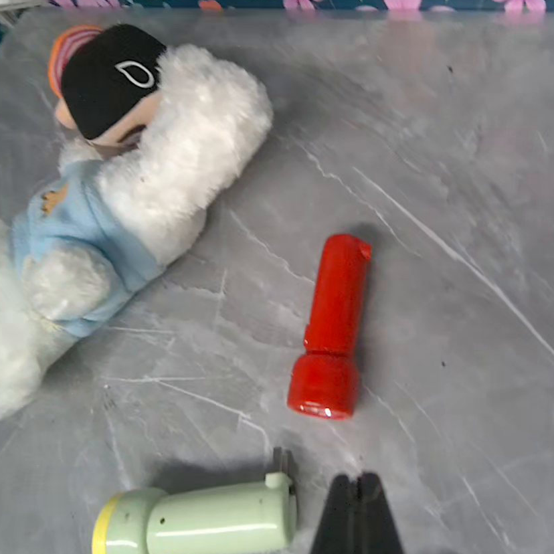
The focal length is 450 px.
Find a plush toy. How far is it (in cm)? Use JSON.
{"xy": [31, 282], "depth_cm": 27.0}
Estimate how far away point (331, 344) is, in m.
0.305
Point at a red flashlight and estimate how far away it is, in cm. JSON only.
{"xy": [325, 375], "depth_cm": 29.3}
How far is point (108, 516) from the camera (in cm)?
28.1
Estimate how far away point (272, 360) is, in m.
0.347
